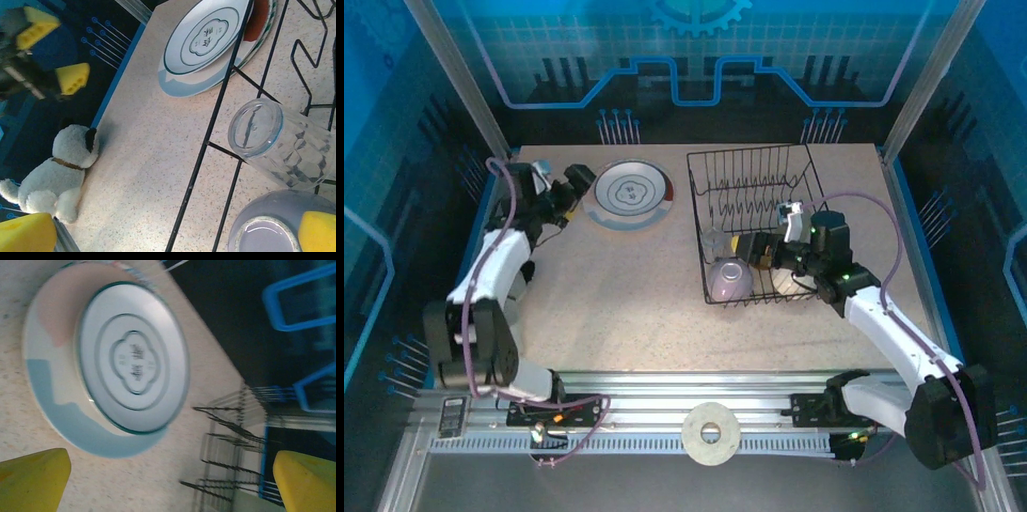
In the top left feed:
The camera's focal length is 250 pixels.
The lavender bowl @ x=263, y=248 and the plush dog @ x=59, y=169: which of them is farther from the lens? the plush dog
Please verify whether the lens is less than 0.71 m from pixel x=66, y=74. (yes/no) yes
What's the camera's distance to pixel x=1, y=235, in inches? 2.9 in
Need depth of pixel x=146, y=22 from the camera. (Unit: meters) 0.861 m
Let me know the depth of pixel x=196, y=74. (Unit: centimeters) 45.6 cm
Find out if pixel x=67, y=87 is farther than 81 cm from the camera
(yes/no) no
